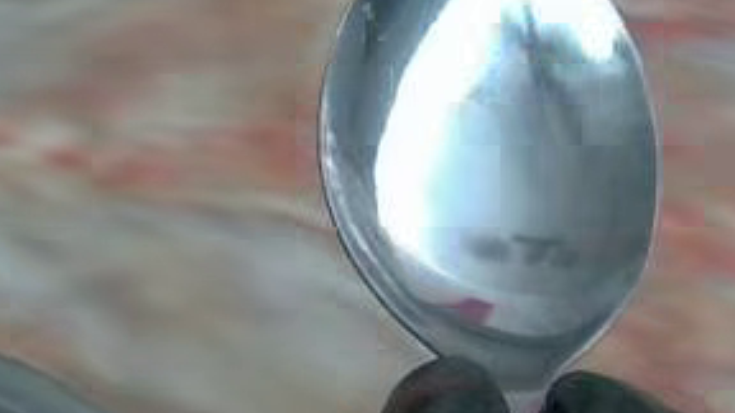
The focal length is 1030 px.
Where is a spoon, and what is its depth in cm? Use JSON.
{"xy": [491, 144], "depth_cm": 12.3}
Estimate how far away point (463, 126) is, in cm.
12.2
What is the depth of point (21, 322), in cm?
22.6
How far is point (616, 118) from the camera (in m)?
0.126
